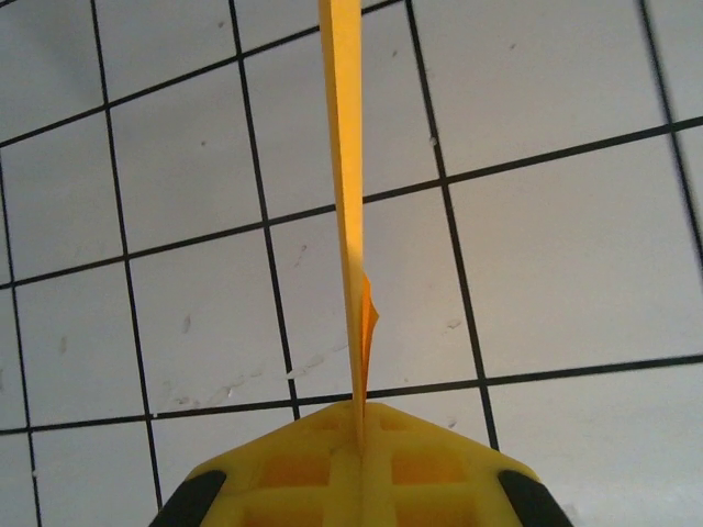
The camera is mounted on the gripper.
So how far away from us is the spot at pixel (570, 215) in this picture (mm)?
About 199 mm
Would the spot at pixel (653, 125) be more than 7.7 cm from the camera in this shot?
Yes
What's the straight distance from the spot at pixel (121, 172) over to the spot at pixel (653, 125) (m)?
About 0.293 m
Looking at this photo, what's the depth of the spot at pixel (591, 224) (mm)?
About 197 mm
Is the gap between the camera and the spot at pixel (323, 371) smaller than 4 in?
No
